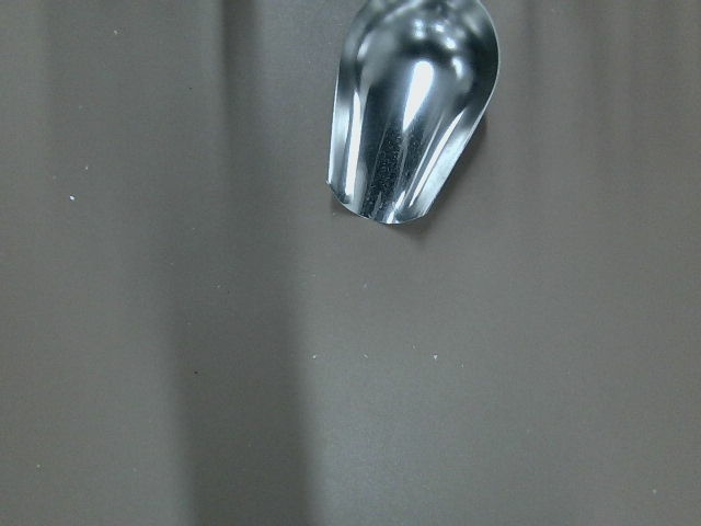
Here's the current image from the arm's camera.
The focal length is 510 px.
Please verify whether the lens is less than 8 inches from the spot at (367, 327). no
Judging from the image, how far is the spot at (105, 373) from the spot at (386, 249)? 8.4 inches
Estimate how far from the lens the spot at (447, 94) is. 12.5 inches
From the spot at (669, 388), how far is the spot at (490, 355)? 4.9 inches
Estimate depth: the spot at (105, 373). 13.9 inches
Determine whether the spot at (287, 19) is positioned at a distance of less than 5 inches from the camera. no
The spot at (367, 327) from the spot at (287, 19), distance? 8.6 inches
